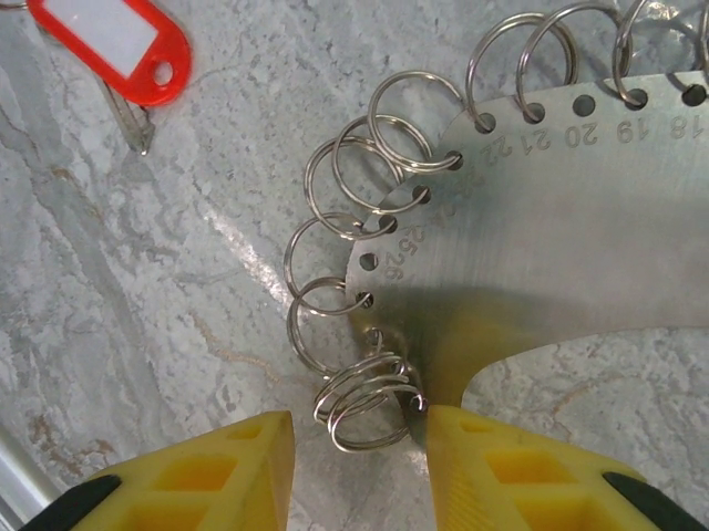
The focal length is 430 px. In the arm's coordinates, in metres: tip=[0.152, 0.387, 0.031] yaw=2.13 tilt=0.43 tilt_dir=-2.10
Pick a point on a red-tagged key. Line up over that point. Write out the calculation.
Red-tagged key: at (124, 39)
Going straight down, the gripper lands at: (371, 406)
Error right in the image ≈ -0.060 m
Error up in the image ≈ 0.092 m
Image right, in the arm's axes = (cos(yaw), sin(yaw)) = (cos(2.13), sin(2.13)) = (-0.531, 0.848)
Image up, in the arm's axes = (-sin(yaw), cos(yaw)) = (-0.848, -0.531)
Move = error right × image right + error up × image up = -0.060 × (-0.531, 0.848) + 0.092 × (-0.848, -0.531) = (-0.046, -0.100) m
Goal = tip + move = (0.152, 0.387) + (-0.046, -0.100) = (0.106, 0.287) m
Length of the move = √((-0.046)² + (-0.100)²) = 0.110 m
Lined up to begin with (within 0.02 m)? 0.110 ≥ 0.02, so no
